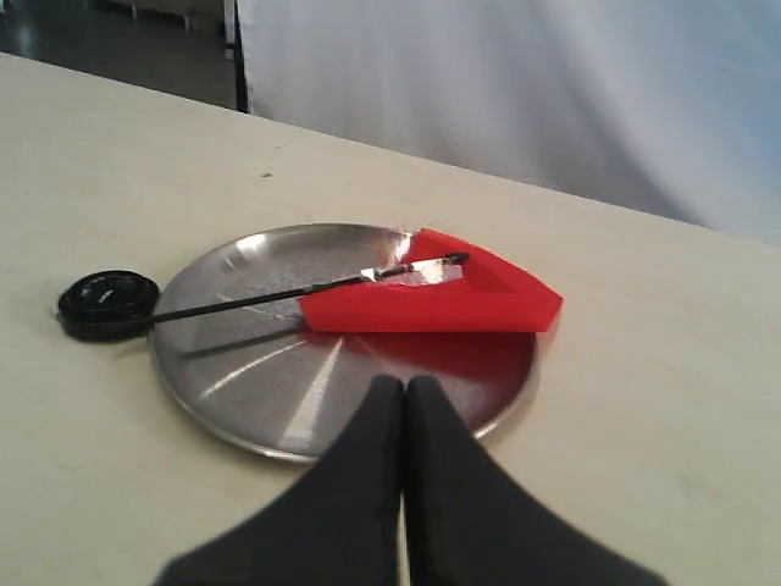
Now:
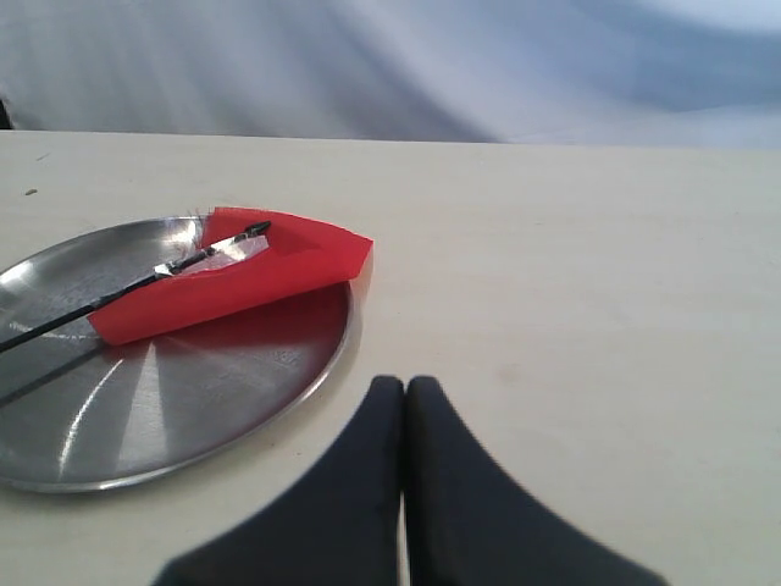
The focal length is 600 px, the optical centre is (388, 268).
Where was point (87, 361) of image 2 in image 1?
[285, 337]
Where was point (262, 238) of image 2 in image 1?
[458, 268]
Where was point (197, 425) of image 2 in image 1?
hidden
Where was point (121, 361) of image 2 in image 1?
[314, 347]
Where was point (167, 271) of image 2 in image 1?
[372, 276]
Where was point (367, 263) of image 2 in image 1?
[556, 320]
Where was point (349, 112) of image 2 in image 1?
[552, 163]
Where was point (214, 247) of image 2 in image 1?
[413, 265]
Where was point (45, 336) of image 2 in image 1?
[261, 305]
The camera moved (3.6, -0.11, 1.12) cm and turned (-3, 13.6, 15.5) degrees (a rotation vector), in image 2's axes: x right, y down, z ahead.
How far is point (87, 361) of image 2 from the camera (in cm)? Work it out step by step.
In image 1: (285, 337)
Lens distortion: small
With the camera's turn undone = (285, 337) rotated by (3, -13.6, -15.5) degrees = (152, 356)
Disparity in x = 152 - 87 = 65 px
Pixels from centre = 152 - 388 = -236 px
Depth = (focal length × move right - pixels from centre × move ahead) / disparity = (600 × 3.6 - (-236) × 1.12) / 65 = (2160 - (-264.32)) / 65 = 2424.32 / 65 = 37.3 cm
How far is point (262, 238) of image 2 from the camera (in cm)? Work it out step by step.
In image 1: (458, 268)
Lens distortion: small
With the camera's turn undone = (458, 268) rotated by (3, -13.6, -15.5) degrees = (310, 237)
Disparity in x = 310 - 262 = 48 px
Pixels from centre = 310 - 388 = -78 px
Depth = (focal length × move right - pixels from centre × move ahead) / disparity = (600 × 3.6 - (-78) × 1.12) / 48 = (2160 - (-87.36)) / 48 = 2247.36 / 48 = 46.8 cm
